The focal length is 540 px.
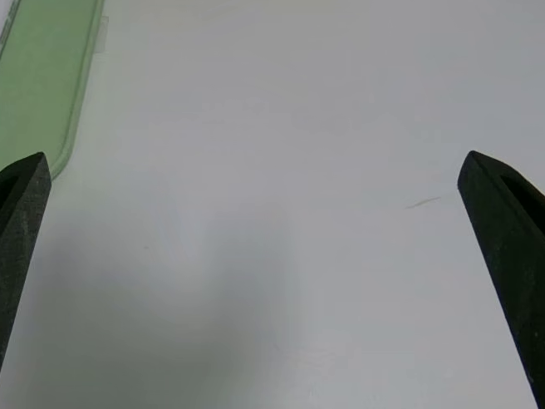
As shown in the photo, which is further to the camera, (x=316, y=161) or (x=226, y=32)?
(x=226, y=32)

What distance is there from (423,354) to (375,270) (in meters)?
0.046

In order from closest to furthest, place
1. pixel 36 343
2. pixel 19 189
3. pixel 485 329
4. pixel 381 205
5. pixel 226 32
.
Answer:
pixel 19 189
pixel 36 343
pixel 485 329
pixel 381 205
pixel 226 32

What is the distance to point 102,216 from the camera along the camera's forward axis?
282mm

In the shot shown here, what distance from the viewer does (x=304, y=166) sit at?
1.017ft

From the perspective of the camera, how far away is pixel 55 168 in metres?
0.285

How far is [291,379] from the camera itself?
0.260m

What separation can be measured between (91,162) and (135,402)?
0.431 ft

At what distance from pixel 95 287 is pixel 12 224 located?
18.2cm

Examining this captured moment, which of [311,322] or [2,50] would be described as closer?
[311,322]

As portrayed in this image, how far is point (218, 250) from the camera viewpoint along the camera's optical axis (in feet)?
0.927

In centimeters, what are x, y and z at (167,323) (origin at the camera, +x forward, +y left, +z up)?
(26.3, 5.2, -5.9)

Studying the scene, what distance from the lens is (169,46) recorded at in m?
0.336

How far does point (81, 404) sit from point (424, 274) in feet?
0.599

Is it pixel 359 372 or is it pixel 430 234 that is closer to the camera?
pixel 359 372

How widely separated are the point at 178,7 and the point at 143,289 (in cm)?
19.3

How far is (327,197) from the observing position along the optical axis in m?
0.304

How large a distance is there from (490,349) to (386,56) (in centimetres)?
18.4

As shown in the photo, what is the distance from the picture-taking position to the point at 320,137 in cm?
32.0

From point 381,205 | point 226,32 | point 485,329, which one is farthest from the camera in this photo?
point 226,32

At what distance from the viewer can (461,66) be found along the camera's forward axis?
0.356 metres

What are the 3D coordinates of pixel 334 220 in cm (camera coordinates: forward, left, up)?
(29.8, -3.2, -0.9)

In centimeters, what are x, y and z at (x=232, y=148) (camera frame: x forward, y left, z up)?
(31.0, 2.4, 3.2)
